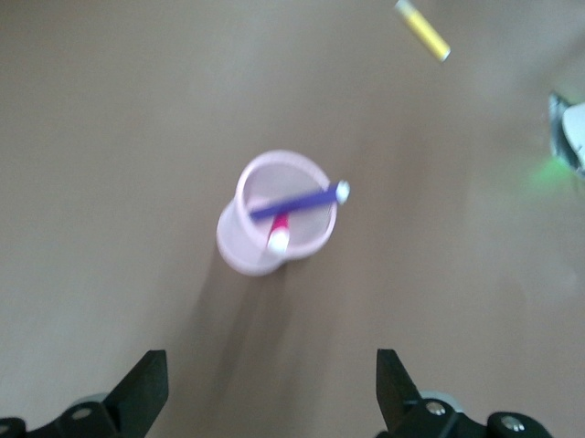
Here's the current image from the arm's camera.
> What's the planar correction from the current tool axis to the purple pen in cm? Leave out the unit. Positive means right and down.
(4.1, -7.6)
